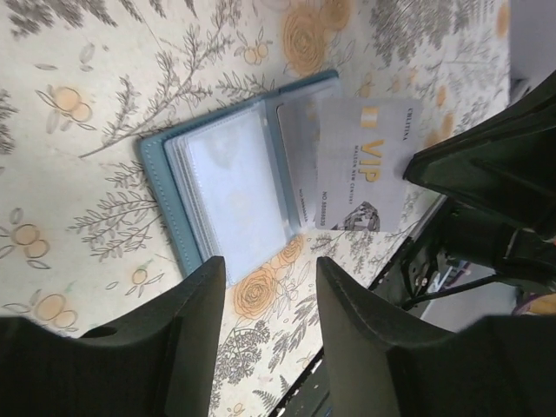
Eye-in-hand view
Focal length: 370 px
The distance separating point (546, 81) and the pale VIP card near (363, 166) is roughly 11.1 cm.
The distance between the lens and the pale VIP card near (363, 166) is 21.9 cm.
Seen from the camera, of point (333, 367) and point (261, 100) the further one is point (261, 100).
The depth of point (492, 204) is 21.6 cm.
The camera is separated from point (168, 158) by 18.9 cm.
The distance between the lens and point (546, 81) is 20.9 cm.
